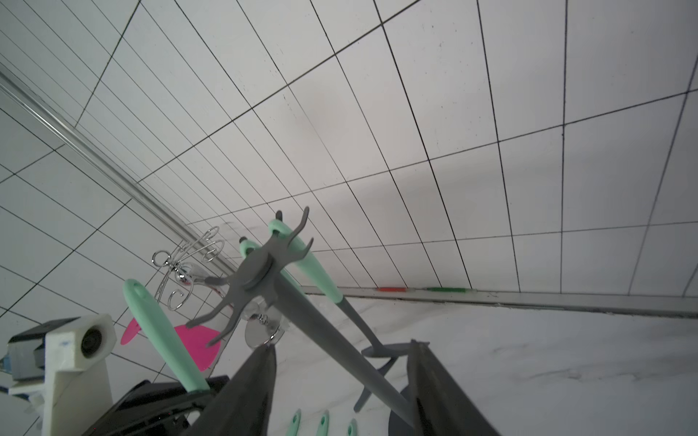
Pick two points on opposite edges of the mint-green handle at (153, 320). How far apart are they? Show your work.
Actual size ≈ 10.3 cm
Edge pixels: (126, 280), (199, 390)
Size in the image = √((199 − 126)² + (390 − 280)²) = 132 px
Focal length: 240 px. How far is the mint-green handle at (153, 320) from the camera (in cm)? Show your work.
Depth = focal length × actual size ÷ size in the image = 240 × 10.3 ÷ 132 = 18.7 cm
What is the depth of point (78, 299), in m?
0.569
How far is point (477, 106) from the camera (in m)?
0.267
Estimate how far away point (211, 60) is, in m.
0.332
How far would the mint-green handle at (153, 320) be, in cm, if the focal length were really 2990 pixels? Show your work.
Depth = focal length × actual size ÷ size in the image = 2990 × 10.3 ÷ 132 = 233.3 cm
